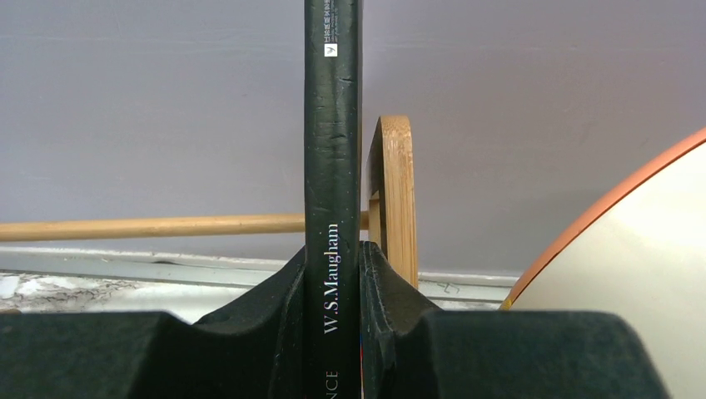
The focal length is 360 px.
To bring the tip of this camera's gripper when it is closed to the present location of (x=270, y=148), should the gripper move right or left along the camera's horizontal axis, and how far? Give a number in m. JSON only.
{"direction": "left", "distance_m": 0.065}

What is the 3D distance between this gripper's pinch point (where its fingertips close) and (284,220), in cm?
13.8

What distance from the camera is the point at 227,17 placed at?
229 millimetres

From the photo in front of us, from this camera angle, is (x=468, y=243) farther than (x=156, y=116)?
Yes

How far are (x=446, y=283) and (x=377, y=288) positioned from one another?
0.31m

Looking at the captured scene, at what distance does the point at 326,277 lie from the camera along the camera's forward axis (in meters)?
0.11

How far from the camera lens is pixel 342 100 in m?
0.11

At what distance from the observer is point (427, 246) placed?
1.203 feet

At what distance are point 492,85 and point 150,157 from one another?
28.7 centimetres

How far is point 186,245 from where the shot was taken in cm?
40.6

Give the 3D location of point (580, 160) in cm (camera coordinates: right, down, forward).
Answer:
(17.7, -3.5, 28.3)

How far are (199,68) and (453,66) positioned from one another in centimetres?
17.7

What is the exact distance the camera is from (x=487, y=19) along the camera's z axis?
21.9 cm

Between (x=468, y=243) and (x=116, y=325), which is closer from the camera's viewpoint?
(x=116, y=325)

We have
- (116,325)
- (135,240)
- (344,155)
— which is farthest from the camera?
(135,240)

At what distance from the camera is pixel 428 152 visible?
289 millimetres

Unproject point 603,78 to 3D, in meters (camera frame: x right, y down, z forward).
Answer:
(0.164, -0.084, 0.238)

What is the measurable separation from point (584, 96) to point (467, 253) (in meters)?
0.18

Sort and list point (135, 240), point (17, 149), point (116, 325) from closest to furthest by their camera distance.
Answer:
point (116, 325)
point (17, 149)
point (135, 240)

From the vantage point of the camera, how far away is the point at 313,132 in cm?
10.9

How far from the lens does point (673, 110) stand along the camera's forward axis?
0.819 feet

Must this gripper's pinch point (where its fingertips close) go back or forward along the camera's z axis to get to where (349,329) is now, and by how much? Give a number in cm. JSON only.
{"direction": "back", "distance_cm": 3.9}

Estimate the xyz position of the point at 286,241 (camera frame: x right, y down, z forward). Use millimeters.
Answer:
(-75, 40, 390)

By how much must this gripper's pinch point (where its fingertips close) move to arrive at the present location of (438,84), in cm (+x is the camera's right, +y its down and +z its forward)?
(6.4, -10.2, 10.0)

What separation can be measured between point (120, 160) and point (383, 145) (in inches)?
11.31

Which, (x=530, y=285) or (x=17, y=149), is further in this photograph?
(x=17, y=149)

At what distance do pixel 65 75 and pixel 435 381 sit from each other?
344 mm
